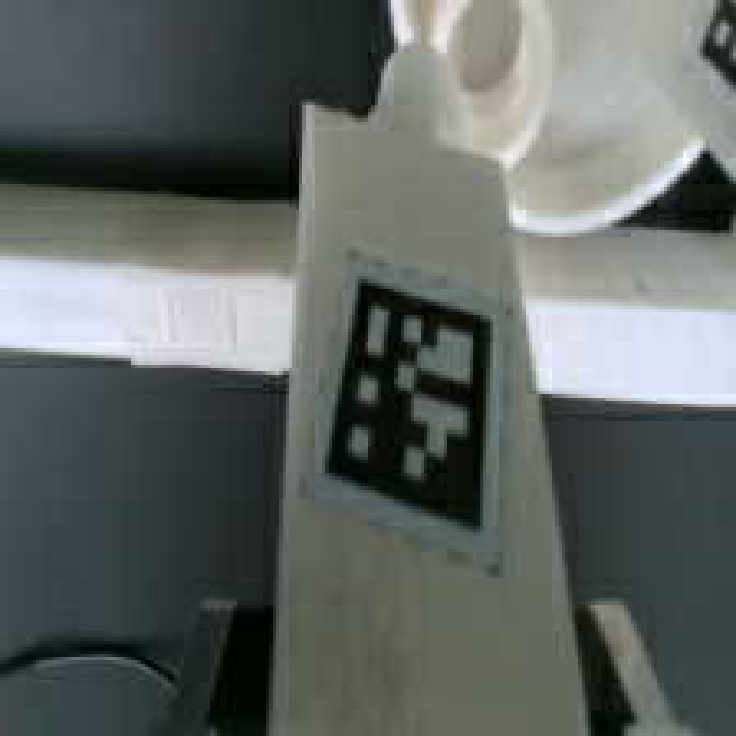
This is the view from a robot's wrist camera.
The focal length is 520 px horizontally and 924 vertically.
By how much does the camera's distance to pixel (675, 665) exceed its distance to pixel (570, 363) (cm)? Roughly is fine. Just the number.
9
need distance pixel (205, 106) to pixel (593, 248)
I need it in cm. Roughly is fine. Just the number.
13
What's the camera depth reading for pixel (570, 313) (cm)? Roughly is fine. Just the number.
16
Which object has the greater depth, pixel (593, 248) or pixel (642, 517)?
pixel (642, 517)
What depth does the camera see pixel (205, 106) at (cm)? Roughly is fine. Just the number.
18
